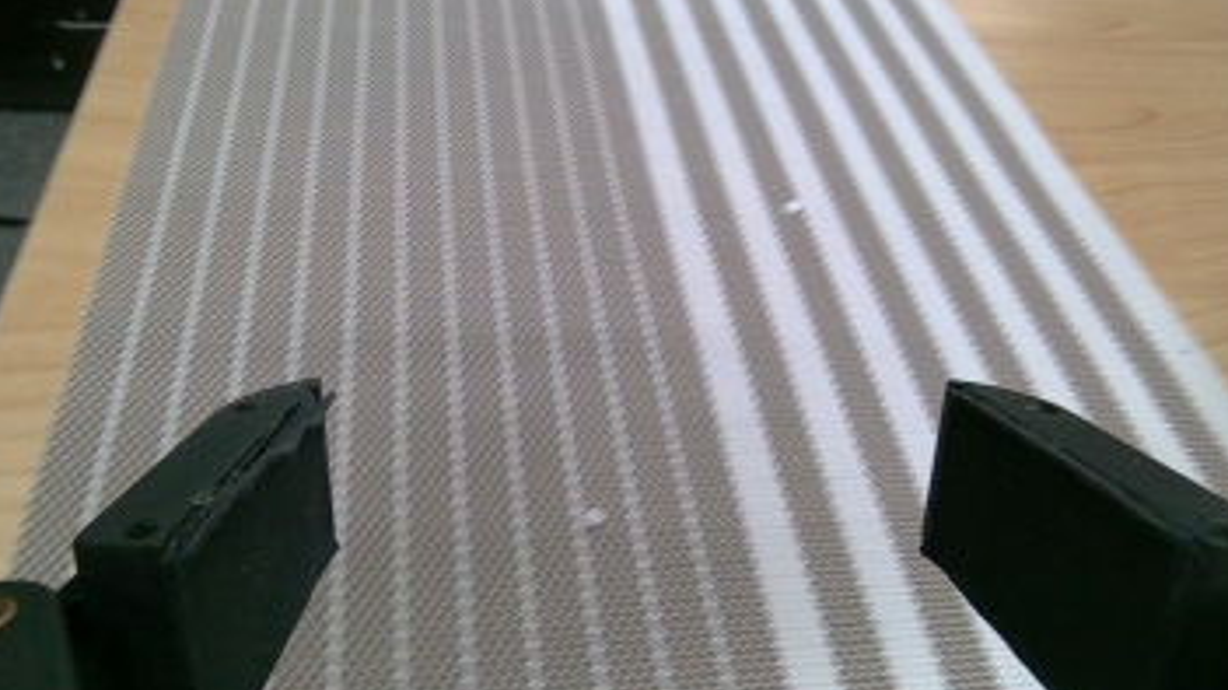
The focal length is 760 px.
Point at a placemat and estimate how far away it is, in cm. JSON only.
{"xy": [631, 208], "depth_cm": 22.4}
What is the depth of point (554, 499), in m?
0.17
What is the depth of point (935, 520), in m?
0.10
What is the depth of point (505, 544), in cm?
16.1
